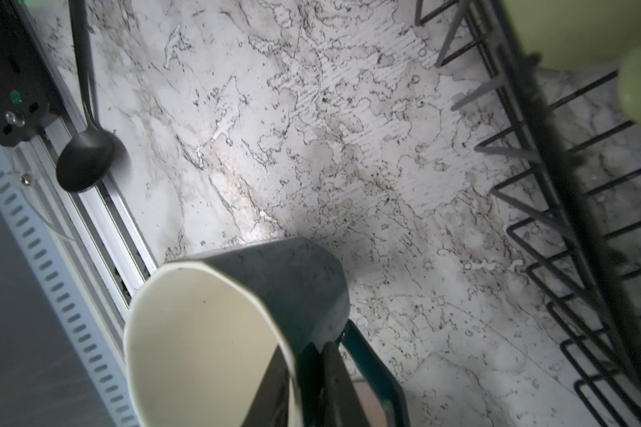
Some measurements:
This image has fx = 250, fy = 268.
What lateral and vertical jog brings the TCP onto the line toward the pale yellow-green mug, in m? Round it.
right by 0.12, then up by 0.11

What's the approach distance from the fingertips to the pale yellow-green mug, in m? Round it. Just the number.
0.07

